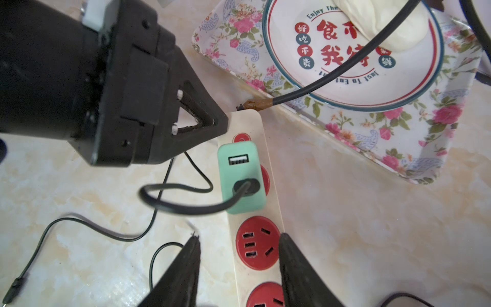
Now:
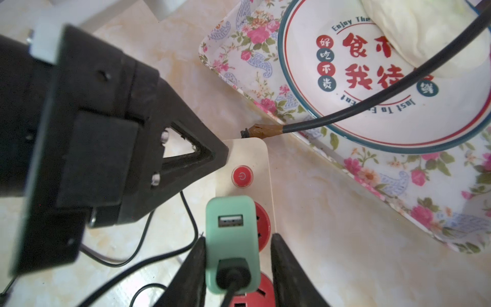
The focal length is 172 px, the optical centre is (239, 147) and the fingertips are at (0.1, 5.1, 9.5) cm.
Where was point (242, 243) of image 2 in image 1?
[250, 172]
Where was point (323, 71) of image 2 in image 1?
[302, 53]
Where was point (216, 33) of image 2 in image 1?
[206, 24]
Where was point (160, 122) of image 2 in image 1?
[176, 79]
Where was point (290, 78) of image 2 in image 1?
[275, 58]
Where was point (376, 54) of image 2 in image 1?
[345, 36]
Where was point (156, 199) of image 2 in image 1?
[175, 148]
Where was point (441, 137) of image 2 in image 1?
[398, 97]
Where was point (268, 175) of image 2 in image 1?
[264, 140]
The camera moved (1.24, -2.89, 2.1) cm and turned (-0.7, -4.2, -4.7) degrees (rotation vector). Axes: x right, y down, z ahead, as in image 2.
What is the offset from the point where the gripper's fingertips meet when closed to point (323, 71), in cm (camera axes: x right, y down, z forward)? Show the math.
In image 1: (302, 53)
Lens distortion: small, but non-square pixels can throw off triangulation
Depth by eye ~ 18.7 cm
Right of the camera ~ 9.2 cm
Down from the camera ~ -7.7 cm
From the fingertips = (right, down, depth) - fingertips = (9.2, -7.7, 18.7) - (0.1, 5.1, 9.5) = (9.1, -12.8, 9.2) cm
Would closing now pinch that exact spot? no
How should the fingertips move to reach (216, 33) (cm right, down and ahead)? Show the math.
In image 1: (206, 24)
Lens distortion: small, but non-square pixels can throw off triangulation
Depth by eye ~ 20.1 cm
Right of the camera ~ -2.6 cm
Down from the camera ~ -12.4 cm
From the fingertips = (right, down, depth) - fingertips = (-2.6, -12.4, 20.1) - (0.1, 5.1, 9.5) = (-2.7, -17.5, 10.6) cm
Would closing now pinch that exact spot? no
